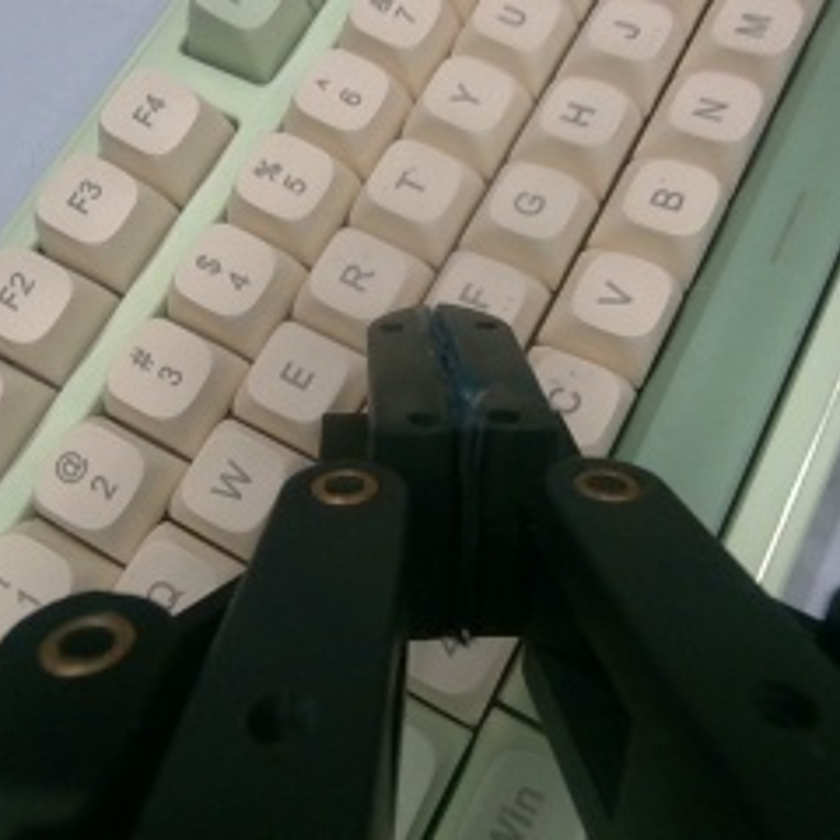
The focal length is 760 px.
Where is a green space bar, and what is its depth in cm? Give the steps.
Location: (698, 425)
Opposite edges: (728, 219), (833, 267)
Size in the image = sqrt((833 - 728)^2 + (267 - 219)^2) = 115 px
Real size ≈ 1.7 cm
Depth = focal length * real size / size in the image = 760 * 1.7 / 115 = 11.2 cm
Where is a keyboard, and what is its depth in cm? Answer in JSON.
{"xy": [642, 173], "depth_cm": 12.1}
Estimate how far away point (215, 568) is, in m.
0.109
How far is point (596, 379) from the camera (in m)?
0.111
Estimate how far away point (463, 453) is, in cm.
8.4
